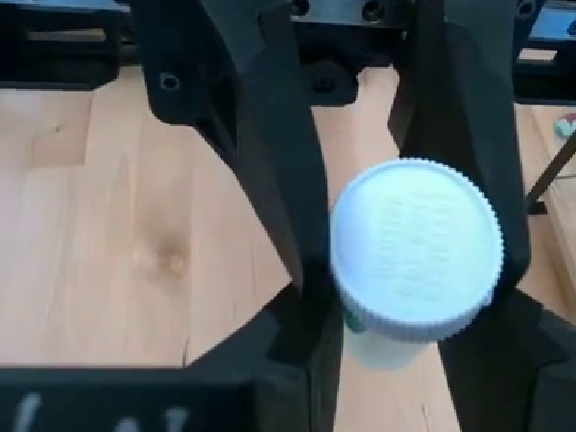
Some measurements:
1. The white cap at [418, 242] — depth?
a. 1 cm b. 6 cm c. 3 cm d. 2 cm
b
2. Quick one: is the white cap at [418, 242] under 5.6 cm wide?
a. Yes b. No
a
